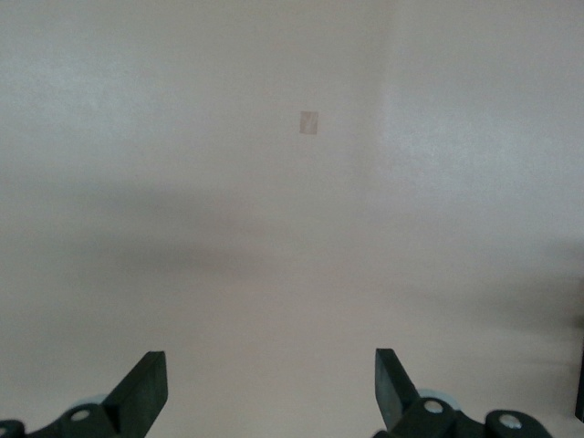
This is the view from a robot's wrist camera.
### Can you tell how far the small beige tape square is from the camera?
roughly 19.0 in

